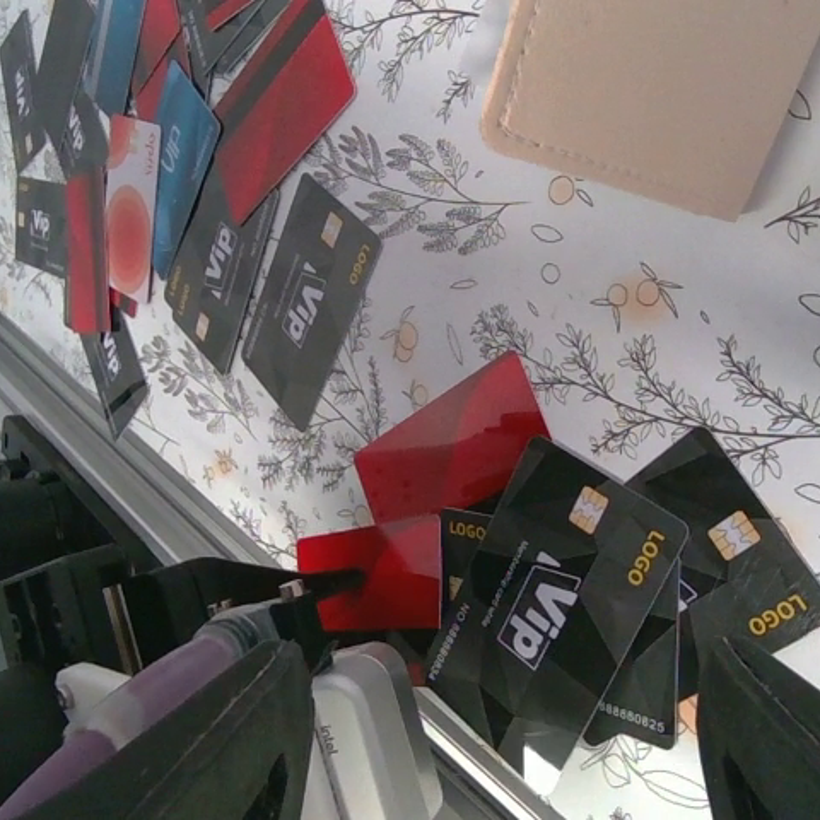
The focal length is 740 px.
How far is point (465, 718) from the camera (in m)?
0.233
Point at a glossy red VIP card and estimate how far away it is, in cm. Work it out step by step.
Pixel: (438, 465)
Edge pixels: (425, 405), (486, 498)
Span in pixels = sqrt((486 - 425)^2 + (498 - 405)^2) = 111 px
Actual span ≈ 3.7 cm
Distance from the camera = focal length * actual span / span in pixels = 740 * 3.7 / 111 = 24.7 cm
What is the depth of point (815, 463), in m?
0.164
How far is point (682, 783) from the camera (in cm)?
19.1
